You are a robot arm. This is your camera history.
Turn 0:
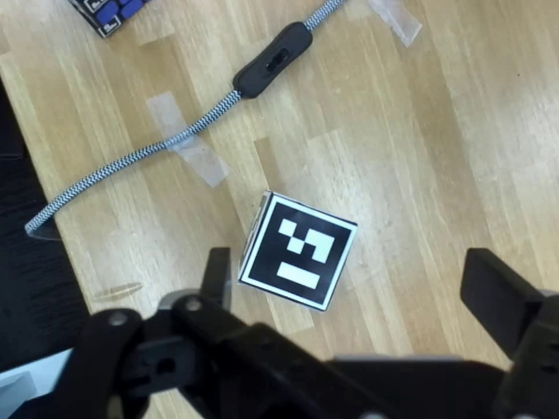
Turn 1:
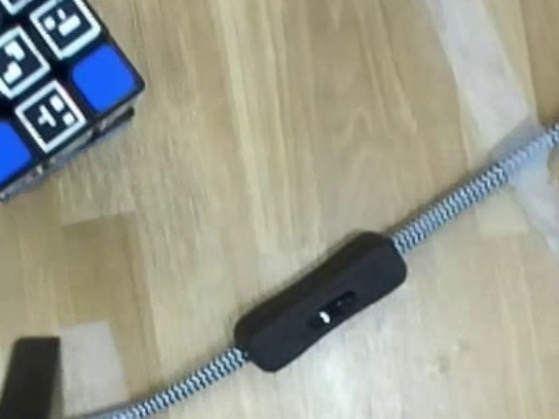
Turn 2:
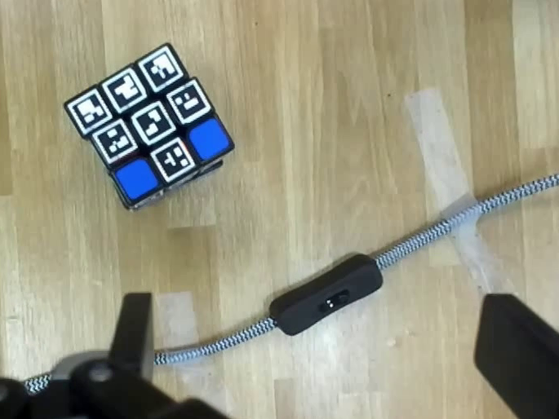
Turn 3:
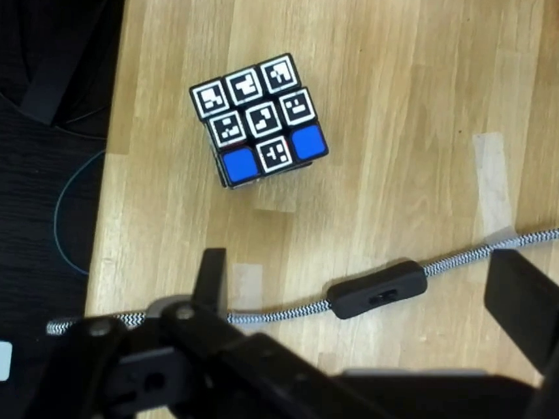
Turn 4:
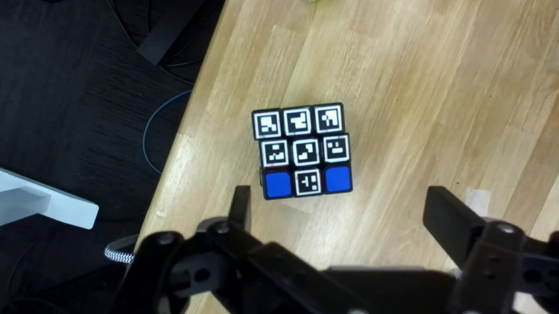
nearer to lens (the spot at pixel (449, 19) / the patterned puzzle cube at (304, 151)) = the patterned puzzle cube at (304, 151)
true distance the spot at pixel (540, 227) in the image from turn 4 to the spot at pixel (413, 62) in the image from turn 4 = 165 mm
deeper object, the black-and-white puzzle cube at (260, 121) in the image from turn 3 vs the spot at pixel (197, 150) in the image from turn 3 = the spot at pixel (197, 150) in the image from turn 3
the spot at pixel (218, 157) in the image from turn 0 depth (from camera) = 289 mm
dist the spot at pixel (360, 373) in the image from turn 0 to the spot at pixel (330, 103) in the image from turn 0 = 229 mm
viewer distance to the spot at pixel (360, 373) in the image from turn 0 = 91 mm
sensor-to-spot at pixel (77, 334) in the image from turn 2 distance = 304 mm
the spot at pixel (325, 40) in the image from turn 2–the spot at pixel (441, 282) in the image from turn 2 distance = 145 mm
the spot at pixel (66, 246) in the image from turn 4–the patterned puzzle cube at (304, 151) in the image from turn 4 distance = 1085 mm
